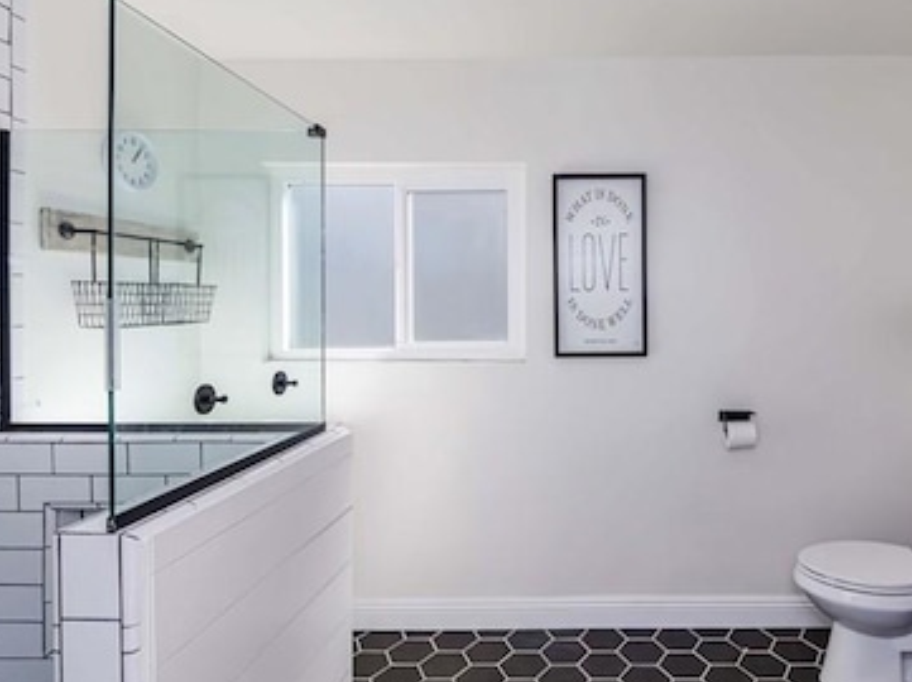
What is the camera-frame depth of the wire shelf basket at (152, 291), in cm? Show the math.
Edges: (70, 287), (216, 287)
Real size across the view ≈ 30.7 cm
Apparent size = 216 − 70 = 146 px
Focal length ≈ 670 px
Distance from the camera = focal length × real size ÷ apparent size = 670 × 30.7 ÷ 146 = 140.9 cm
